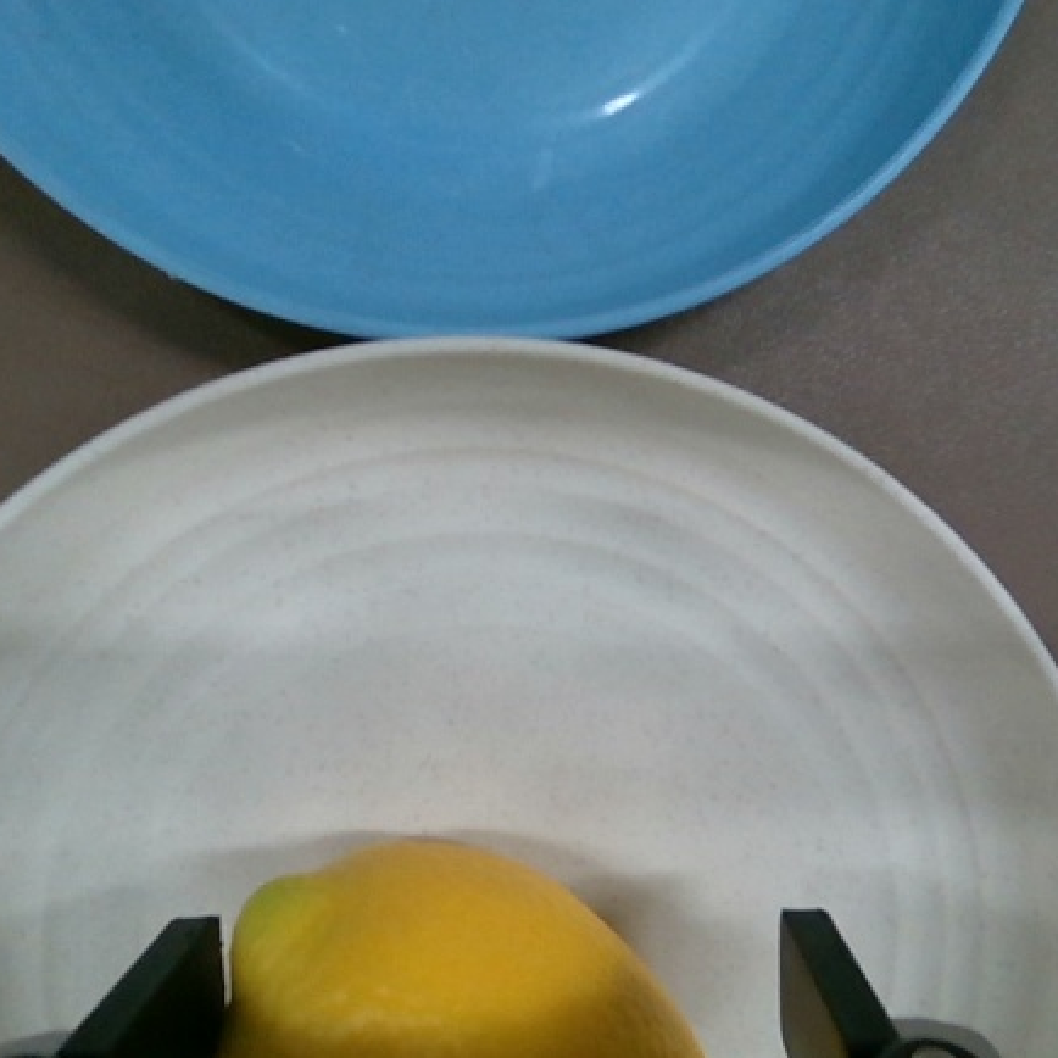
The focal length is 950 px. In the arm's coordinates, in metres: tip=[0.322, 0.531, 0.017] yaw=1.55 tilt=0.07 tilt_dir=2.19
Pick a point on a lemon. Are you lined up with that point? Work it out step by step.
Lemon: pixel (464, 1010)
Where the gripper would land: (502, 929)
Gap right in the picture ≈ -0.005 m
Gap up in the picture ≈ 0.006 m (as if seen from straight overhead; perspective puts the point's pixel below the landing spot)
Picture right, in the arm's axes = (cos(yaw), sin(yaw)) = (cos(1.55), sin(1.55)) = (0.021, 1.000)
Picture up, in the arm's axes = (-sin(yaw), cos(yaw)) = (-1.000, 0.021)
Move = gap right × picture right + gap up × picture up = -0.005 × (0.021, 1.000) + 0.006 × (-1.000, 0.021) = (-0.006, -0.005) m
Target = tip + move = (0.322, 0.531) + (-0.006, -0.005) = (0.316, 0.526) m
Distance to move = √((-0.006)² + (-0.005)²) = 0.008 m
Lined up (within 0.02 m)? 0.008 < 0.02, so yes
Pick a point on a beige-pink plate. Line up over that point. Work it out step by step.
Beige-pink plate: pixel (508, 583)
Where the gripper would land: (502, 929)
Gap right in the picture ≈ 0.003 m
Gap up in the picture ≈ 0.060 m
Picture right, in the arm's axes = (cos(yaw), sin(yaw)) = (cos(1.55), sin(1.55)) = (0.021, 1.000)
Picture up, in the arm's axes = (-sin(yaw), cos(yaw)) = (-1.000, 0.021)
Move = gap right × picture right + gap up × picture up = 0.003 × (0.021, 1.000) + 0.060 × (-1.000, 0.021) = (-0.060, 0.004) m
Target = tip + move = (0.322, 0.531) + (-0.060, 0.004) = (0.262, 0.535) m
Distance to move = √((-0.060)² + 0.004²) = 0.060 m
Lined up before the move (within 0.02 m)? 0.060 ≥ 0.02, so no
